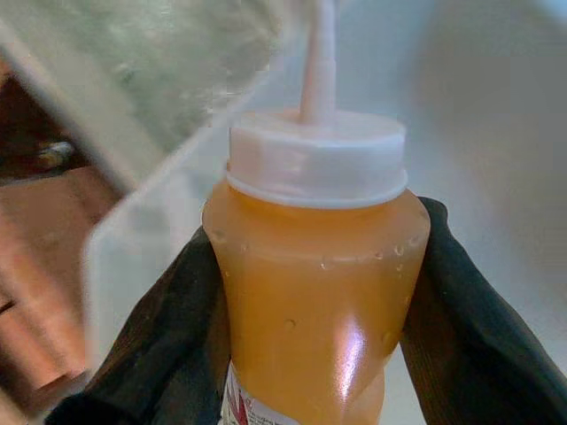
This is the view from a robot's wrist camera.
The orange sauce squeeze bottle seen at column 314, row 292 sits 60 mm from the camera.
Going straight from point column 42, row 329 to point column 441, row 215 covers 396 mm.
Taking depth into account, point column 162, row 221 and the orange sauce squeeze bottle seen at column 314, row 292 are 210 mm apart.
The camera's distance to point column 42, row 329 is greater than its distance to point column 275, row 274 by 284 mm.
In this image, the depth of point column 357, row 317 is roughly 64 mm.
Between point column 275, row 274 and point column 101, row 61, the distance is 512 mm.
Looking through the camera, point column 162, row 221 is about 250 mm away.
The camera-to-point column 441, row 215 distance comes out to 73 mm.
